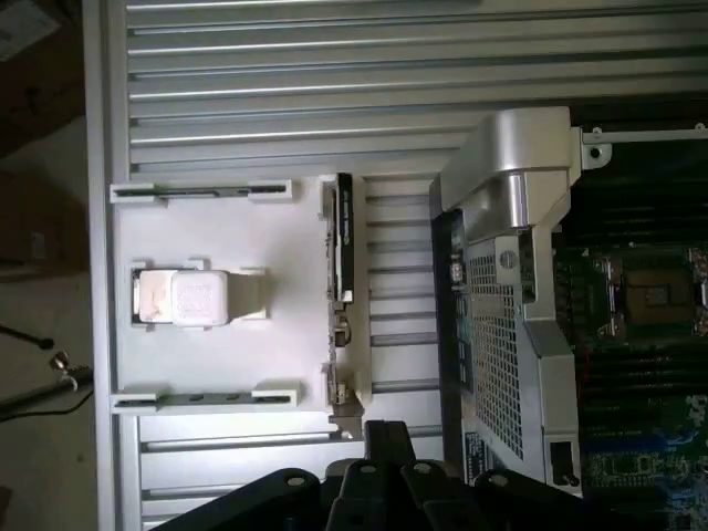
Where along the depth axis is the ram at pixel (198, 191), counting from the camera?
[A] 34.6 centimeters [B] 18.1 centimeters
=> A
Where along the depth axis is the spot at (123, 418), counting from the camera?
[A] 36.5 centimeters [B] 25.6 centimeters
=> A
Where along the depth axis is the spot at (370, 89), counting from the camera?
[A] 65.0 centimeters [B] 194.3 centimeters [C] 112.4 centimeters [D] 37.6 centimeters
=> D
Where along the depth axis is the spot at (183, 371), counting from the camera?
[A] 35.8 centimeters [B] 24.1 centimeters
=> A
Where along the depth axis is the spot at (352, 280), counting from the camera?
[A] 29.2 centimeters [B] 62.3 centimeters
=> A
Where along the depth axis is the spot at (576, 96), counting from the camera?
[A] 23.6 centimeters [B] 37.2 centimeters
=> B
